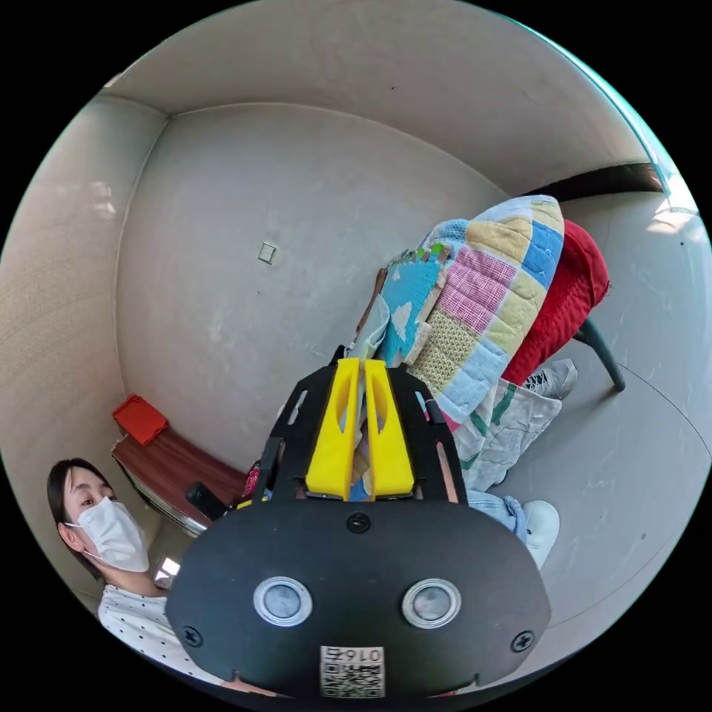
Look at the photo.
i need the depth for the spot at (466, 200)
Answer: Looks like 1.18 m.
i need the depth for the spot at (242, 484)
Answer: Looks like 2.01 m.
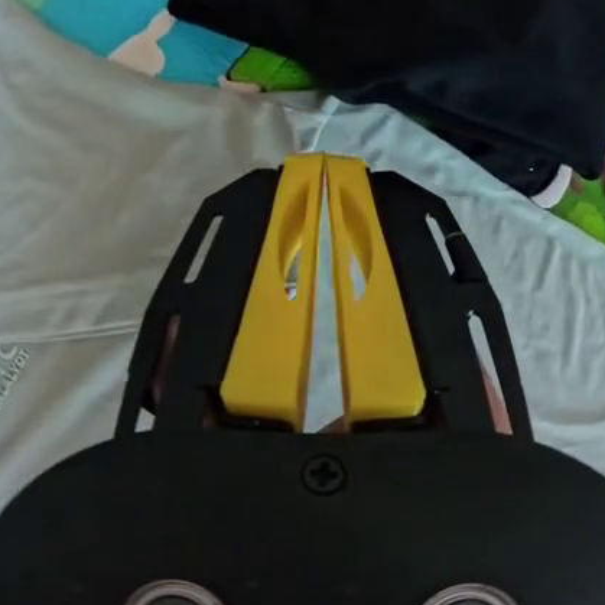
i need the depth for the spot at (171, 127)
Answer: Looks like 0.26 m.
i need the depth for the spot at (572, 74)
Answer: Looks like 0.22 m.
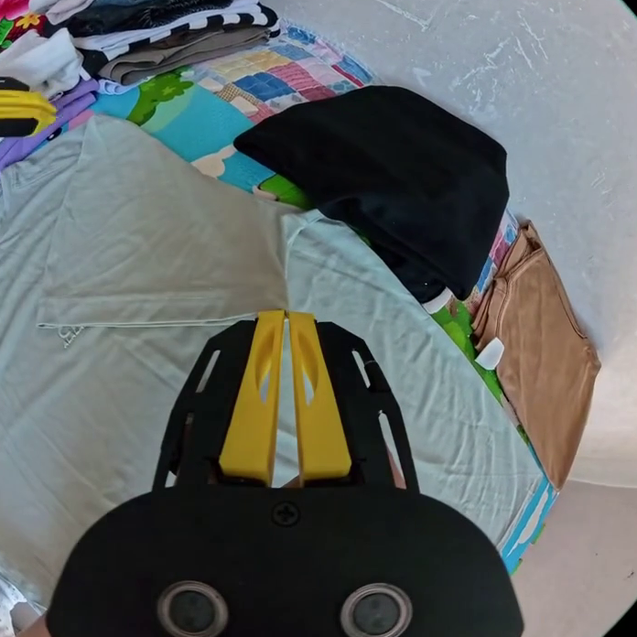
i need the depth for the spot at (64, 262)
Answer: Looks like 0.21 m.
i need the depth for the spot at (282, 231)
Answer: Looks like 0.29 m.
